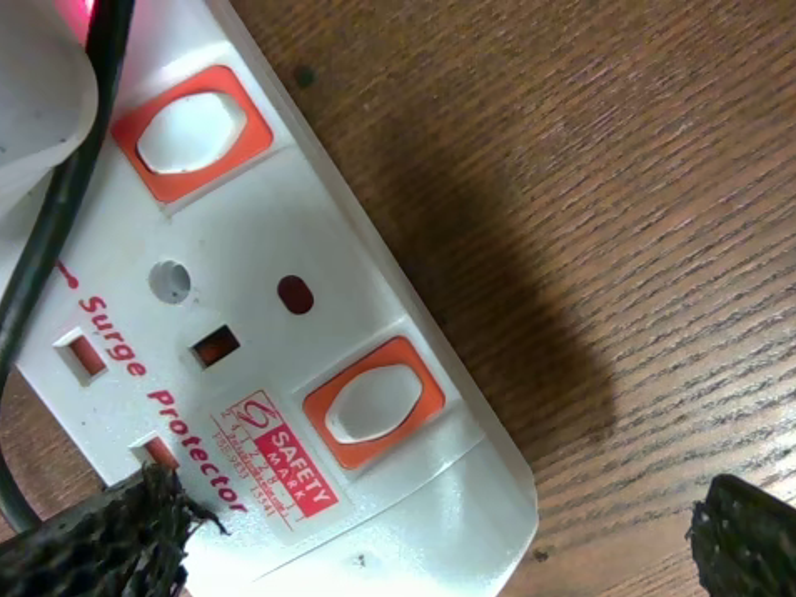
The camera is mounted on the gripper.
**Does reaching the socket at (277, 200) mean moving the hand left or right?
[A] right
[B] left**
[B] left

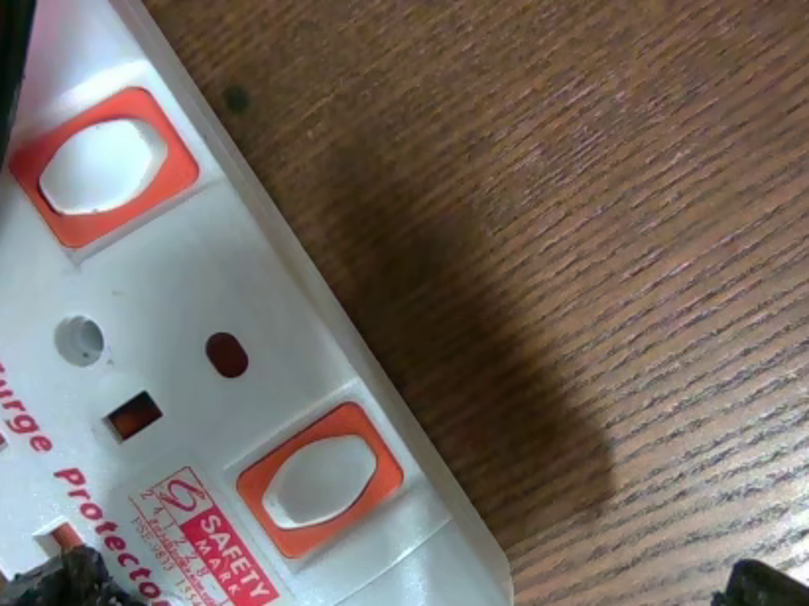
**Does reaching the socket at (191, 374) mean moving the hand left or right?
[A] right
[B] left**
[B] left

